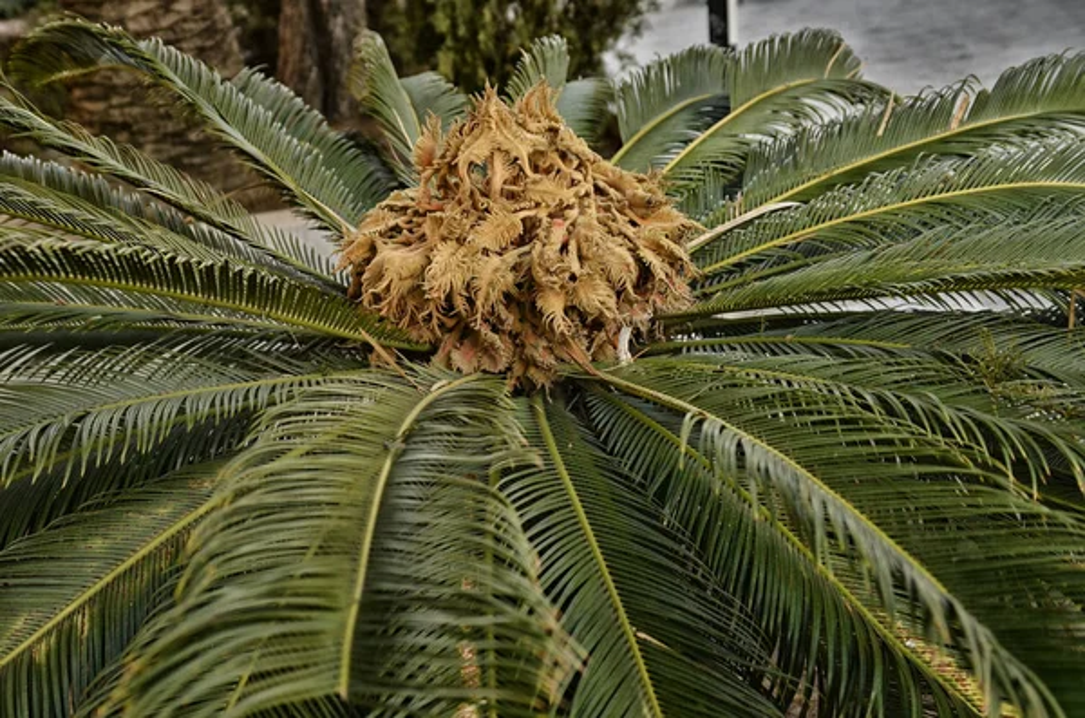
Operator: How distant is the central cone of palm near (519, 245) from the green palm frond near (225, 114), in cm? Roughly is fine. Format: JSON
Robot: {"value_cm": 52}
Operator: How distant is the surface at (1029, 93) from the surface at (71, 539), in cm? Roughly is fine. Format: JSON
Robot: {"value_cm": 122}
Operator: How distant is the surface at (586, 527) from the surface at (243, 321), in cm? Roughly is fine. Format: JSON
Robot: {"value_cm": 49}
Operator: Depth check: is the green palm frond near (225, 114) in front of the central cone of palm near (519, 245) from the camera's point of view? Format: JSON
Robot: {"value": false}
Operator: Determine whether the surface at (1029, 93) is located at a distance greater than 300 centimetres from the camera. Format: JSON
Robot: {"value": false}
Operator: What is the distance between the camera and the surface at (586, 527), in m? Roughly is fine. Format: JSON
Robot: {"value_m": 1.35}
